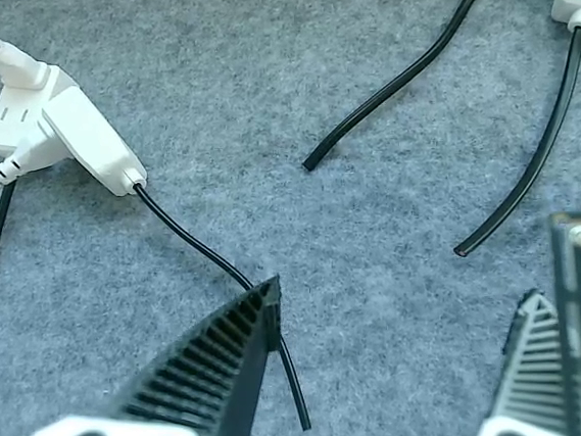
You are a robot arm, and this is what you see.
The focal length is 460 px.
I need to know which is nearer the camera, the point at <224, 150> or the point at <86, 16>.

point at <224, 150>

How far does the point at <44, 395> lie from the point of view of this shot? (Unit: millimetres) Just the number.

198

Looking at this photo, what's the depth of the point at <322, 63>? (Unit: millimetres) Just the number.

248

